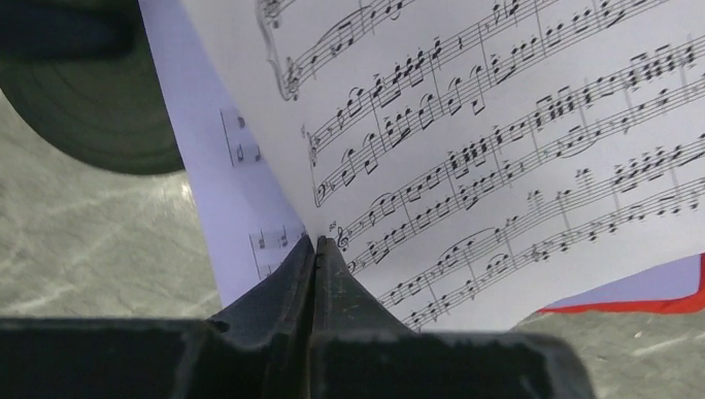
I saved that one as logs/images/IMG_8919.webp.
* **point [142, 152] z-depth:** 0.177 meters.
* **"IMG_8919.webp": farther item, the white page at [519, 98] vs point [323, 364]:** The white page at [519, 98].
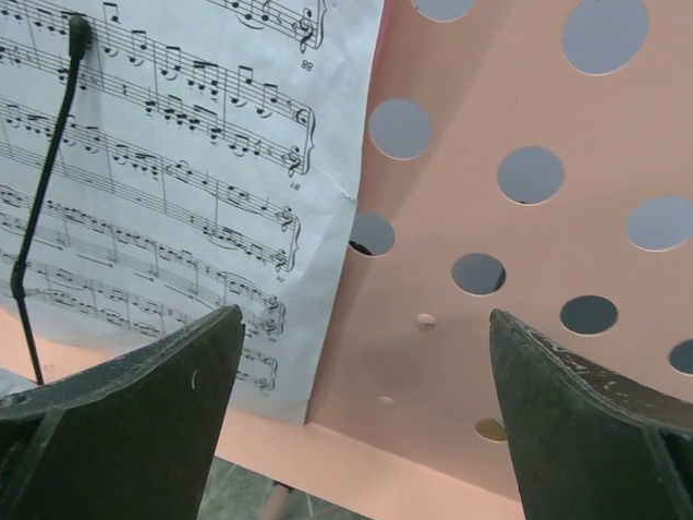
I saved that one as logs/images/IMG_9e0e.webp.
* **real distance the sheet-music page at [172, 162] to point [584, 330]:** 0.165 meters.
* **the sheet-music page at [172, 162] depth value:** 0.176 meters.
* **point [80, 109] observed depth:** 0.176 meters.
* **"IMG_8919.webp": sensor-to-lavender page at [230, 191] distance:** 0.183 meters.
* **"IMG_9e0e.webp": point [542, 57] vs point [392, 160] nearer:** Point [542, 57].
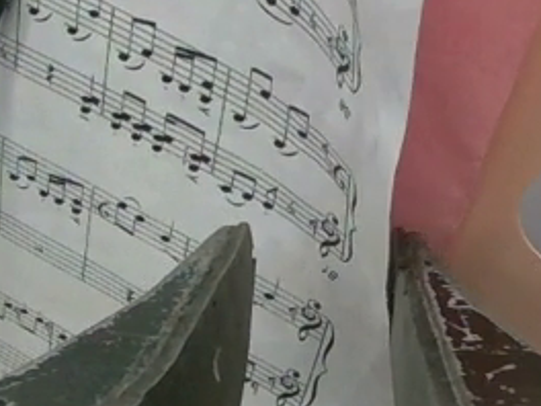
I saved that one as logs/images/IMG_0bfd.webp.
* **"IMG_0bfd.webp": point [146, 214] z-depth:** 0.170 meters.
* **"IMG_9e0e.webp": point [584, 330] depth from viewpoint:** 0.171 meters.
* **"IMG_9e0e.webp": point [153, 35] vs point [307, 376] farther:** Point [307, 376].
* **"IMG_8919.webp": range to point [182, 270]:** 0.206 meters.
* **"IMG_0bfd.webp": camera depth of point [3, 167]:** 0.184 meters.
